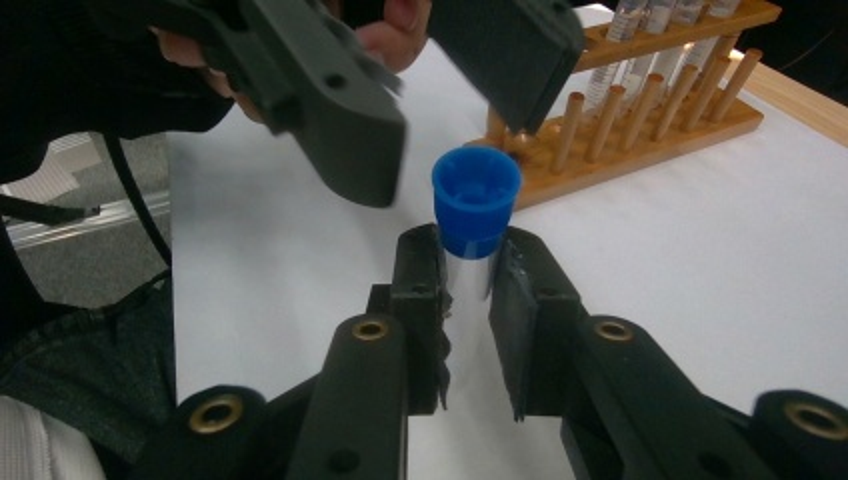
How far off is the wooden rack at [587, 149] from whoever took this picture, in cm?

Around 31 cm.

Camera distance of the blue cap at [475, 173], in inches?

Somewhere near 3 in.

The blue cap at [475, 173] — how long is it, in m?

Around 0.02 m long.

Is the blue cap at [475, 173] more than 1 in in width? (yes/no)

No.

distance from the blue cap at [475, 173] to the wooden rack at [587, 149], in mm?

The distance is about 260 mm.

